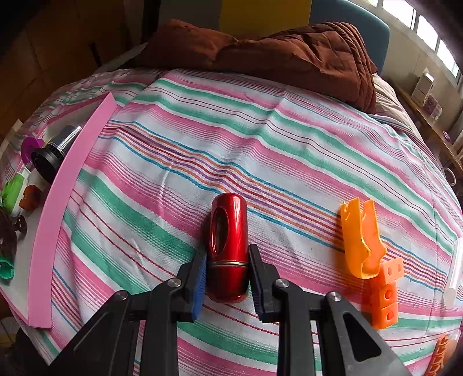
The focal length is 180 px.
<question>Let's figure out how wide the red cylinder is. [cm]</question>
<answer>2.4 cm</answer>
